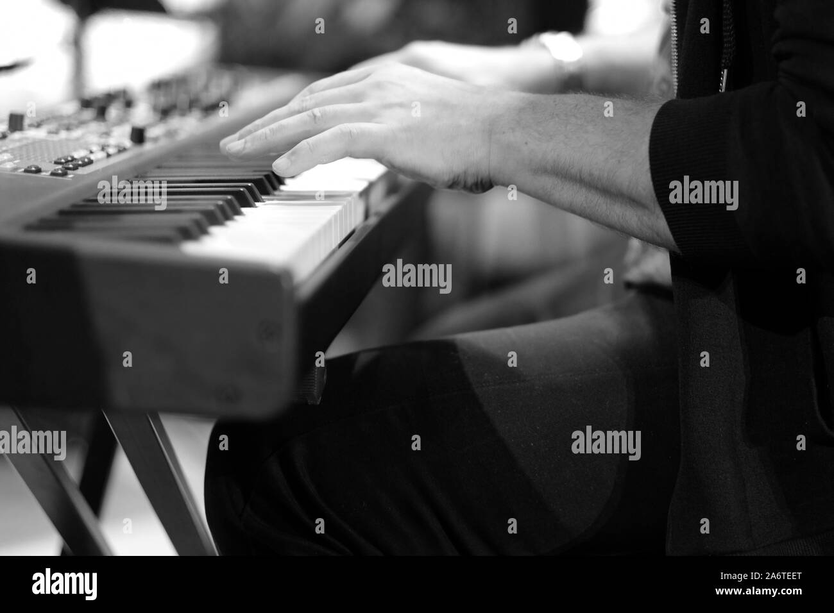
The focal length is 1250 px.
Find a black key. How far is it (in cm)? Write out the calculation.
Pixel: (125, 221)
Opposite edges: (27, 226), (207, 224)
Apparent size = √((207 - 27)² + (226 - 224)²) = 180 px
Physical size ≈ 9.0 cm
Depth = focal length × physical size / apparent size = 1250 × 9.0 / 180 = 62.5 cm
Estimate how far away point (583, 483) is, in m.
0.769
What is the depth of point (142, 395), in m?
0.574
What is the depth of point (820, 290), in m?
0.691
